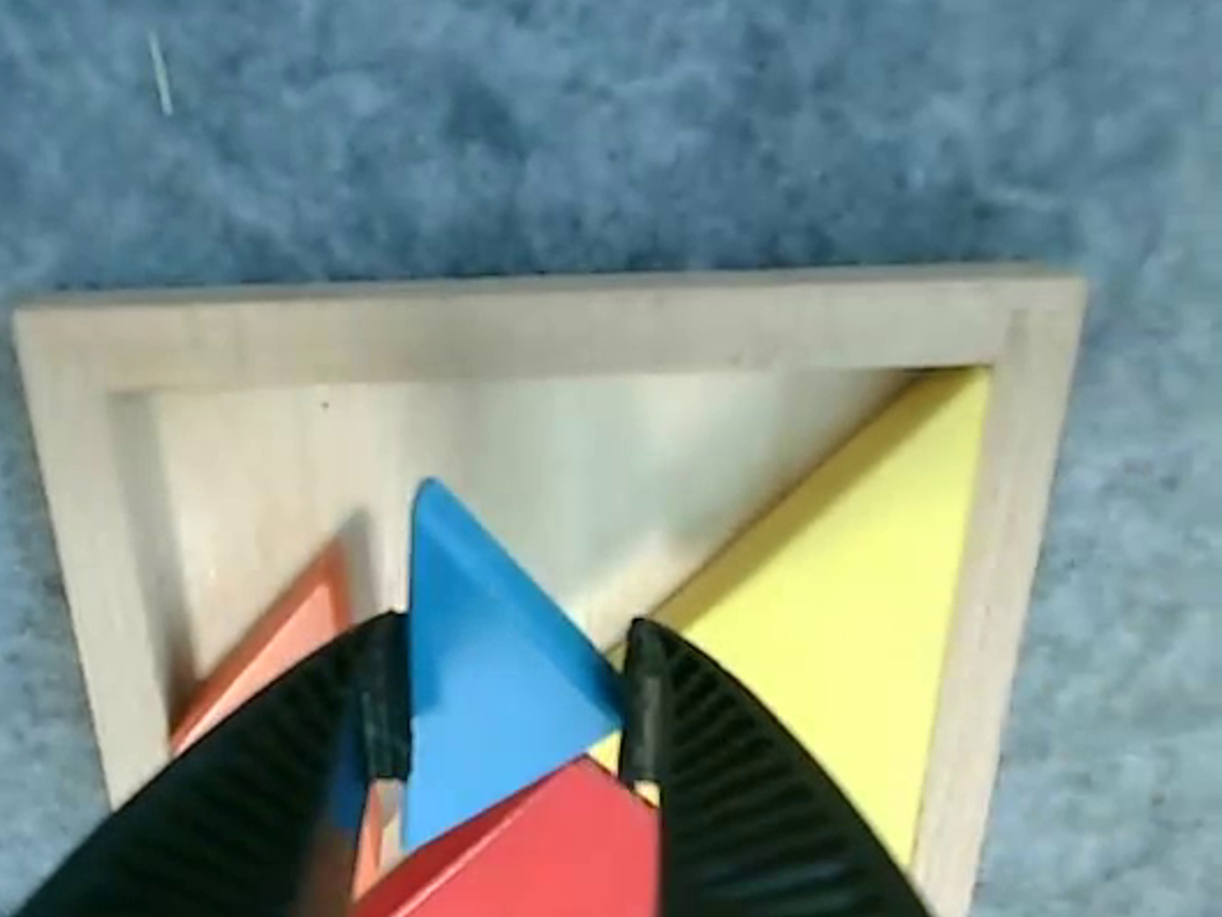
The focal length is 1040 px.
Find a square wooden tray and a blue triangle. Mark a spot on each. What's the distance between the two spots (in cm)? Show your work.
Square wooden tray: at (531, 316), depth ≈ 11.7 cm
Blue triangle: at (484, 619), depth ≈ 11.3 cm
Gap in the image plane ≈ 3.4 cm
Depth gap = 11.7 - 11.3 = 0.4 cm
Straight-line distance = √(gap in the image plane² + depth gap²) = √(3.4² + 0.4²) = 3.4 cm
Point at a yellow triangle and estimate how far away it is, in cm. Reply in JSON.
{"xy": [852, 598], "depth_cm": 13.1}
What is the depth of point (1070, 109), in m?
0.12
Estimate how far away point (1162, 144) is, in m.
0.12
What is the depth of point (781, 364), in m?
0.12
